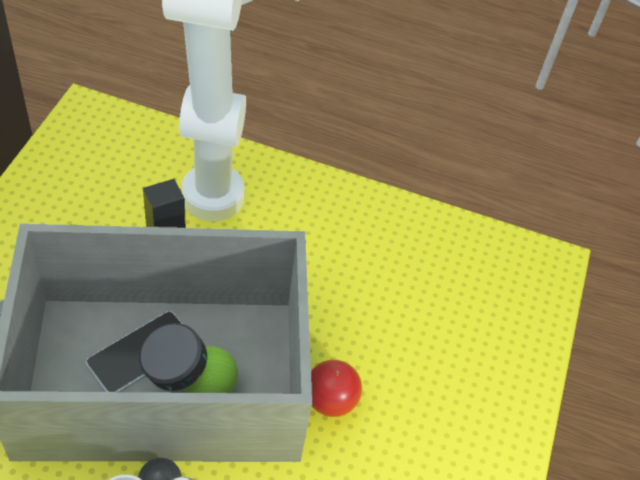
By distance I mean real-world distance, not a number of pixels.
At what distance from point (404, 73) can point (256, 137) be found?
58.5 cm

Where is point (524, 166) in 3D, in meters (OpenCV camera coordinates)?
(0.633, -0.228, 2.799)

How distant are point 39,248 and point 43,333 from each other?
5.53 inches

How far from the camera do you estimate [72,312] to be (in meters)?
1.32

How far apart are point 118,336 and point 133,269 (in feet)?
0.35

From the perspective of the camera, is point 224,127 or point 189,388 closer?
point 189,388

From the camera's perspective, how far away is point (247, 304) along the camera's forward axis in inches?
53.24

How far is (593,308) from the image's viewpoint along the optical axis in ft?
8.19

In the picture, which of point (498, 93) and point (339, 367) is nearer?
point (339, 367)

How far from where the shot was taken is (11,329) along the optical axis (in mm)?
1115

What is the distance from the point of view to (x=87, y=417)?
42.70 inches

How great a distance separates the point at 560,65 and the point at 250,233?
2178 mm

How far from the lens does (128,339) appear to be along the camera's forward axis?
1288 mm

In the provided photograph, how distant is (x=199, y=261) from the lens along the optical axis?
126.1cm

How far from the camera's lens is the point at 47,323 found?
1.30m

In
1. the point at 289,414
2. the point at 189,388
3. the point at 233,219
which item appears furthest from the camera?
the point at 233,219

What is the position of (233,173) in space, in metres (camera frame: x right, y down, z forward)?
(-0.140, -0.108, 1.465)
